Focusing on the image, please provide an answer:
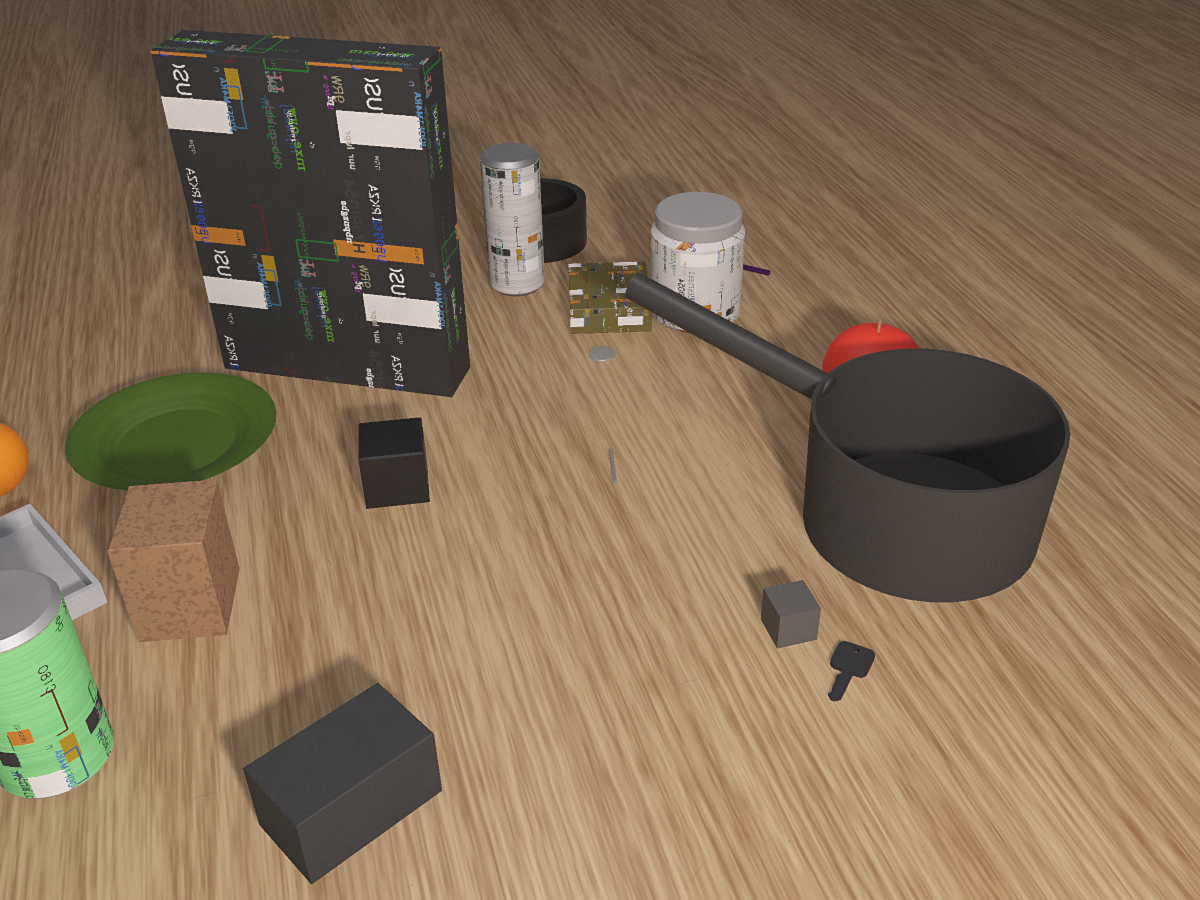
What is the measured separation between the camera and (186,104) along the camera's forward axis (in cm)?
91.5

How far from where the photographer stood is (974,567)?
0.80 m

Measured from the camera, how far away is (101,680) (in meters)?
0.77

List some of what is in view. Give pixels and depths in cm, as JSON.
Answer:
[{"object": "coin", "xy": [602, 353], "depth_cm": 106.8}]

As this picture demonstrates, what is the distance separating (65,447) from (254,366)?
0.17 m

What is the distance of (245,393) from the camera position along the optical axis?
100.3cm

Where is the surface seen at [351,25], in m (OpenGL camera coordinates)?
(-0.371, 0.634, -1.825)

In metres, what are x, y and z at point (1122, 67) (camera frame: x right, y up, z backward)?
(0.697, 0.510, -1.631)

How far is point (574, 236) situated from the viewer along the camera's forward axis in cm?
120.9

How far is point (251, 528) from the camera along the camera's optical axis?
88.6 cm

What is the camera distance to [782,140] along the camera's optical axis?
1449 millimetres

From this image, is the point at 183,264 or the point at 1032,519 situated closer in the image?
the point at 1032,519

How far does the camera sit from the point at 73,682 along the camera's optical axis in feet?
2.20

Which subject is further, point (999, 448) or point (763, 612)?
point (999, 448)

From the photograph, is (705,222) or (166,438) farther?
(705,222)

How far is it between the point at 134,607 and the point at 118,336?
41.3 cm

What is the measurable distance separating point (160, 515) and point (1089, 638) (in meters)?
0.60

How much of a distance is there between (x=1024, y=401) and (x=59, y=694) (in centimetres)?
64.7
